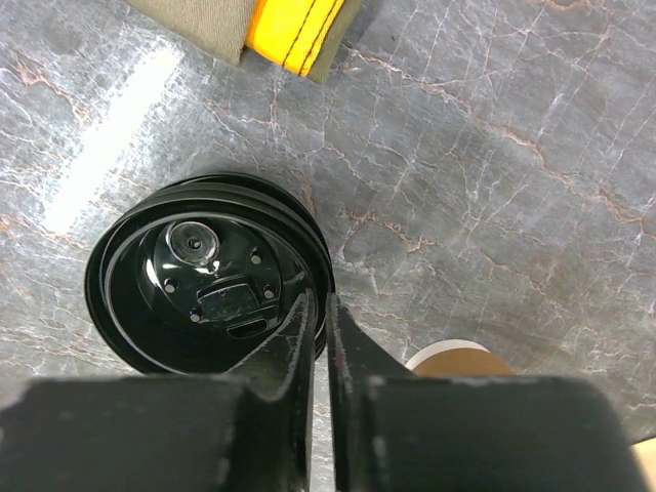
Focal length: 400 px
the point at (648, 261) depth - 0.215 m
the point at (429, 380) camera distance - 0.034 m
distance camera to the point at (105, 211) - 0.187 m
more distant: the point at (606, 74) or the point at (212, 49) - the point at (606, 74)
